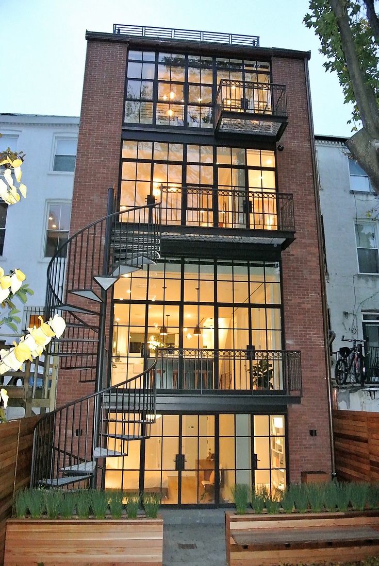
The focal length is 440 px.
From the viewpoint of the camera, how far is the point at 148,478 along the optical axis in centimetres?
820

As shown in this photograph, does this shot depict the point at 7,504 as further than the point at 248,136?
No

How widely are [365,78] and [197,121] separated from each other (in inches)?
183

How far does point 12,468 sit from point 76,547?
1175mm

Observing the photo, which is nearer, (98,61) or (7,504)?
(7,504)

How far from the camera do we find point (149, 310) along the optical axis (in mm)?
9000

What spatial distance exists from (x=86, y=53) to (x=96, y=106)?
1.45 meters

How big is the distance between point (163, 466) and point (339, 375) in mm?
5103

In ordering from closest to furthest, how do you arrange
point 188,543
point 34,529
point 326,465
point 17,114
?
point 34,529 < point 188,543 < point 326,465 < point 17,114

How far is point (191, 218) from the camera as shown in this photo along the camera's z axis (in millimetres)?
9445

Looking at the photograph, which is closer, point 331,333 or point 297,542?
point 297,542

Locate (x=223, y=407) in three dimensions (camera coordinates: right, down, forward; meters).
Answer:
(0.64, 2.36, 8.34)

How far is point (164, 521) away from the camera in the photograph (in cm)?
762

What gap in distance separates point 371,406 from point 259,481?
164 inches

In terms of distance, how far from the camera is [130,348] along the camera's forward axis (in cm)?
877

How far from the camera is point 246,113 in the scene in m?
9.26

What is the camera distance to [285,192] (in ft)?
32.5

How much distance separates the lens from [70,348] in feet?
28.2

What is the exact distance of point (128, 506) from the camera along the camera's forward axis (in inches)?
209

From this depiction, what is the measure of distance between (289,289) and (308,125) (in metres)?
4.01

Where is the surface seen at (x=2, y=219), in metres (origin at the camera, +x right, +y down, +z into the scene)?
(-5.44, -1.84, 12.83)

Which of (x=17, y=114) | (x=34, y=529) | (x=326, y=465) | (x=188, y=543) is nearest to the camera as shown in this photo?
(x=34, y=529)

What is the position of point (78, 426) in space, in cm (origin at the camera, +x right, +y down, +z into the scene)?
(-206, 266, 819)
